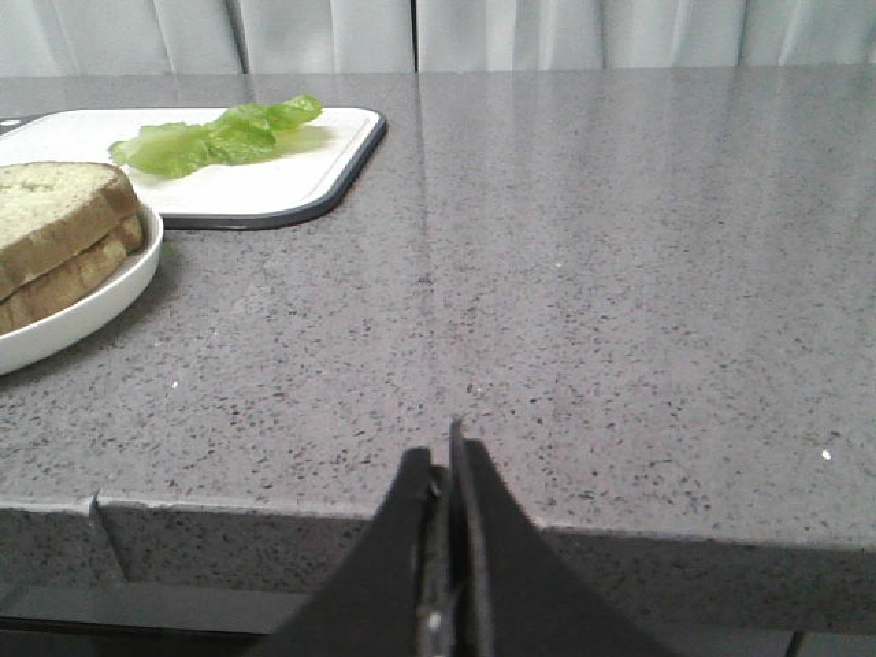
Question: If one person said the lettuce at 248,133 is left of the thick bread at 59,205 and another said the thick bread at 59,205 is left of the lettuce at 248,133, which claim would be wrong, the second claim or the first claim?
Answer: The first claim.

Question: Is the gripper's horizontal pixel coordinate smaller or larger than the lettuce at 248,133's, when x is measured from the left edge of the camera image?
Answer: Larger.

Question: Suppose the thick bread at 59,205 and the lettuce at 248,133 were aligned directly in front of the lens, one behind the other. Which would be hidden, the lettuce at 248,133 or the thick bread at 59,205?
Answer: The lettuce.

